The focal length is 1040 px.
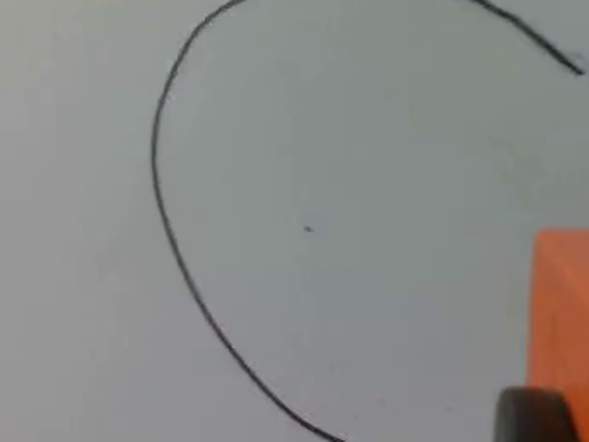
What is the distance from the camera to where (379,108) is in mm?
294

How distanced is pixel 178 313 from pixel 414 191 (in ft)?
0.249

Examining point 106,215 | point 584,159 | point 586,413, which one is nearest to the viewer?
point 586,413

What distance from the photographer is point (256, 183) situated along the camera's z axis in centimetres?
30.0

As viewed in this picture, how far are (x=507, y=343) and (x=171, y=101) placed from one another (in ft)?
0.389

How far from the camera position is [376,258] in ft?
0.962

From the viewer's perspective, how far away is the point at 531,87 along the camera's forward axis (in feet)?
0.947

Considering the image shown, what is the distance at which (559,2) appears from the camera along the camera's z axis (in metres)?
0.289

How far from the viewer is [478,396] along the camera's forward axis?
0.945ft

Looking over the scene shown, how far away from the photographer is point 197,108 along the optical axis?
0.303m

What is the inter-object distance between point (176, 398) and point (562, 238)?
0.184 meters

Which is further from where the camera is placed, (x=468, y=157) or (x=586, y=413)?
(x=468, y=157)

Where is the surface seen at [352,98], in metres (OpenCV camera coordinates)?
(0.016, -0.035, 0.296)

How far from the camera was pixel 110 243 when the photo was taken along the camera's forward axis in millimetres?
307

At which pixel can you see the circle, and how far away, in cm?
(383,210), 29.3 cm

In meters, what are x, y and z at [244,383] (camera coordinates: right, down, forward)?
(-0.014, 0.046, 0.299)

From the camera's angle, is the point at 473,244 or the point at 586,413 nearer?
the point at 586,413

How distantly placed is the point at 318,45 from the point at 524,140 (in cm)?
6.5
